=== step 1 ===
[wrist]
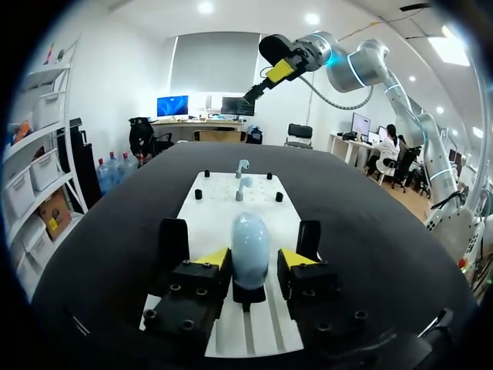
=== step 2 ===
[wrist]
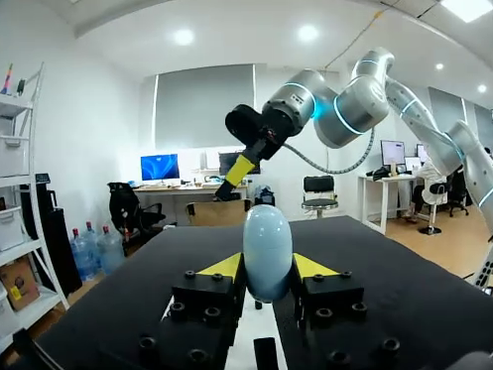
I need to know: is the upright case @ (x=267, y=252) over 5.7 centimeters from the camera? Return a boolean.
True
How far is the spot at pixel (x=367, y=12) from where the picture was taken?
Roughly 123.3 centimeters
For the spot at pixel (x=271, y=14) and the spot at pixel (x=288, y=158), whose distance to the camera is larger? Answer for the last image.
The spot at pixel (x=288, y=158)
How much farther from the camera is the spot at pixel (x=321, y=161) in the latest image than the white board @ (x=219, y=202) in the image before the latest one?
237.0 centimeters
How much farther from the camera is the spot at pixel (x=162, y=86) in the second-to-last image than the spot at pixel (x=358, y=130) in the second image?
169.0 centimeters
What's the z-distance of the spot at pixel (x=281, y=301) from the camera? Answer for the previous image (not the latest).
Roughly 10.4 centimeters
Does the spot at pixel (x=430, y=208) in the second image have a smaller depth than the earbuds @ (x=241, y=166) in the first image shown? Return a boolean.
False
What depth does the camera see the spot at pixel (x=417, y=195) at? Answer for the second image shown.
Roughly 212.5 centimeters
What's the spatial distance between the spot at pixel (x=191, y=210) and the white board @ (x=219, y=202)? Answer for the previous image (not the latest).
Roughly 4.4 centimeters
